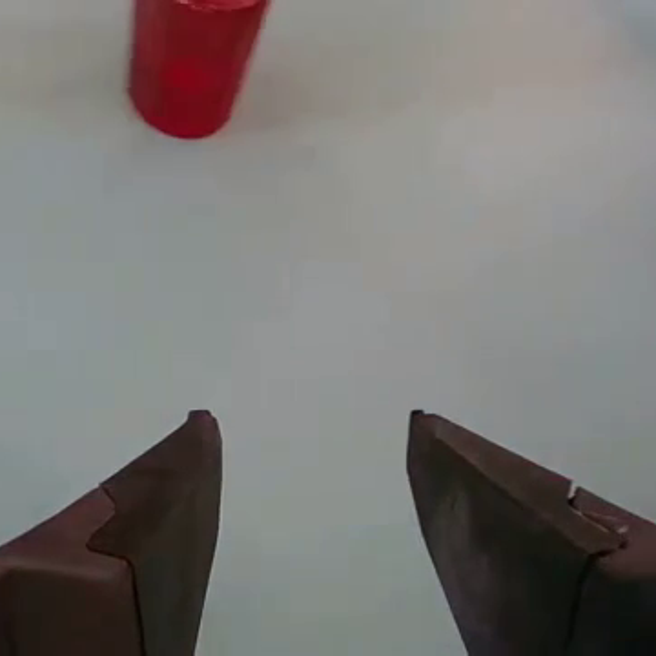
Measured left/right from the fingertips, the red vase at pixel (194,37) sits 0.041 metres left.
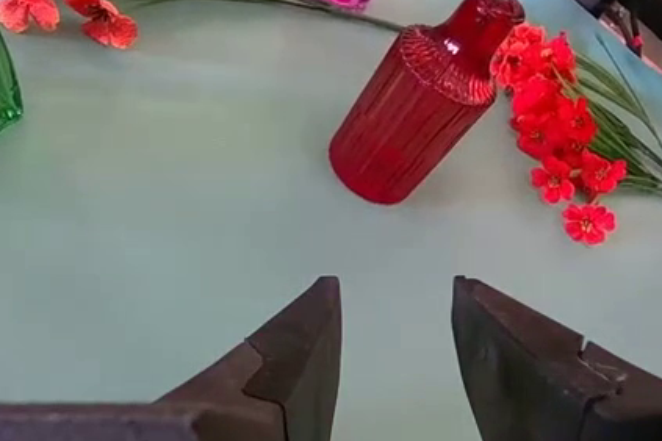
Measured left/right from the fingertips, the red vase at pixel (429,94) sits 0.025 metres right.
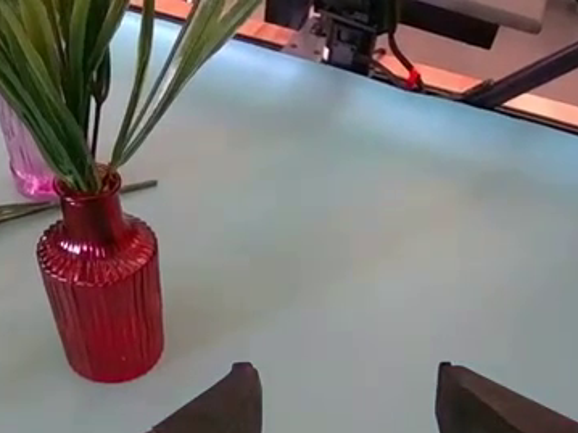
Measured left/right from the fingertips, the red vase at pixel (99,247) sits 0.112 metres left.
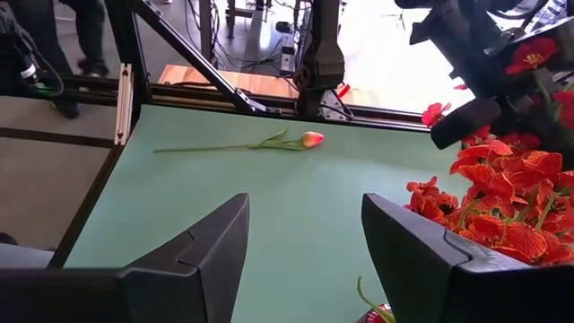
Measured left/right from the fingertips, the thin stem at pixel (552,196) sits 0.140 metres right.
